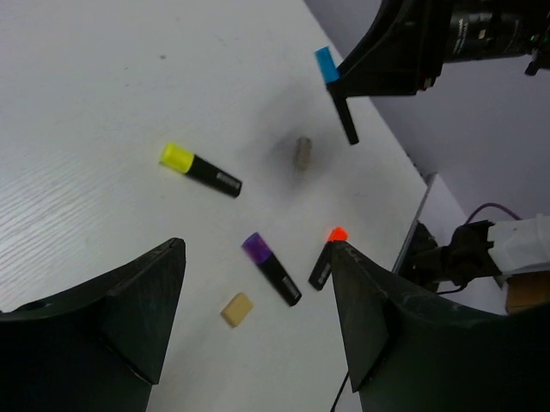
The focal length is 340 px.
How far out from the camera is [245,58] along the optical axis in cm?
51.8

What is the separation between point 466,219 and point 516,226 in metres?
0.365

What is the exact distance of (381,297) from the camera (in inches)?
3.26

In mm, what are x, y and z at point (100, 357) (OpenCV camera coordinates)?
(-39, 34, 78)

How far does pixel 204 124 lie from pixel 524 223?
47.7 cm

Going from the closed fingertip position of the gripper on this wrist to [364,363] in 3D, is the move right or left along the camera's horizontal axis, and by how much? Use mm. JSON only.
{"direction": "right", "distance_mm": 33}

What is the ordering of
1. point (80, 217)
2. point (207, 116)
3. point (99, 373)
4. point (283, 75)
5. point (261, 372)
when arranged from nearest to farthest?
point (99, 373), point (80, 217), point (261, 372), point (207, 116), point (283, 75)

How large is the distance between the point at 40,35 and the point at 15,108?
9.0 cm

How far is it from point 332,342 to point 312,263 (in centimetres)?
11.2

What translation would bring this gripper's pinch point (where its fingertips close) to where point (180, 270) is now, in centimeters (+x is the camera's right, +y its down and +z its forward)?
(-3.2, 1.0, -0.5)

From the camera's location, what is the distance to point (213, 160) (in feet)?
1.403

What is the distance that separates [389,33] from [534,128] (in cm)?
52.0

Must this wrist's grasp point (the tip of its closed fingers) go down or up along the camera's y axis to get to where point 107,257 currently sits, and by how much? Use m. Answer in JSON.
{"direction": "down", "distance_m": 0.030}

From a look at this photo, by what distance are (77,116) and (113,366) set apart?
1.078 ft

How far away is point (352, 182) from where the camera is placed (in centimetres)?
59.6

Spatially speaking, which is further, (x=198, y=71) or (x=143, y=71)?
(x=198, y=71)

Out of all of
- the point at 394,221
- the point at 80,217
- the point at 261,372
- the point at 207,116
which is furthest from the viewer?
the point at 394,221

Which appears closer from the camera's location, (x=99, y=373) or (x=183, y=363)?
(x=99, y=373)

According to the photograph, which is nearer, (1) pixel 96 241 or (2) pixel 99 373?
(2) pixel 99 373

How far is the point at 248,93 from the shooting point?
0.501m

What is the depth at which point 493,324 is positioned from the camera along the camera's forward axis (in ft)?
0.138

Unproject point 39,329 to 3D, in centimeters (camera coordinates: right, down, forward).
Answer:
(-3.9, 2.1, 5.7)

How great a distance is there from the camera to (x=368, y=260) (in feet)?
0.380

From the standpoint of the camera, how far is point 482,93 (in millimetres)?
660

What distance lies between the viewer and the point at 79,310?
7.2cm

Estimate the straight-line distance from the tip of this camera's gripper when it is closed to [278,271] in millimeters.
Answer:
281

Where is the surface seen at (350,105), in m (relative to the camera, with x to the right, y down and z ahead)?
(0.161, -0.205, 0.663)
